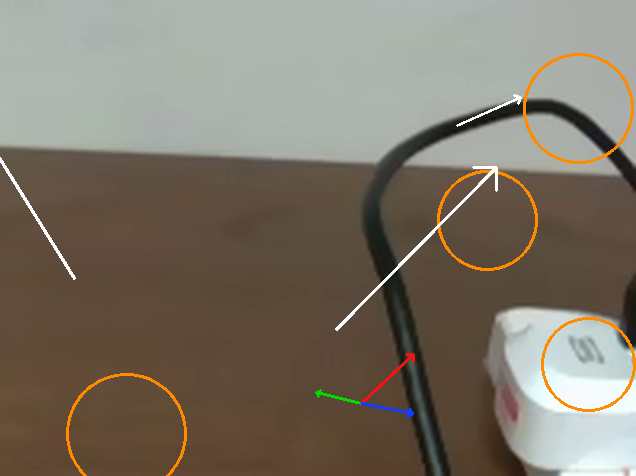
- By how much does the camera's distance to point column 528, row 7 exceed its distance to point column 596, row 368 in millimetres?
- ~259 mm
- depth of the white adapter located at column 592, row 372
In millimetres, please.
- ~343 mm
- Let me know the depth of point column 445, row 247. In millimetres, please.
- ~528 mm
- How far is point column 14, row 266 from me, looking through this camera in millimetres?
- ~487 mm
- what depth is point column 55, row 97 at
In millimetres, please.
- ~604 mm
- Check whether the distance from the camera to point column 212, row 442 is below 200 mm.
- No
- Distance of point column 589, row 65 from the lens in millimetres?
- ~621 mm
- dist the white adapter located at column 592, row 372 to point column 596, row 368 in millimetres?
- ~2 mm
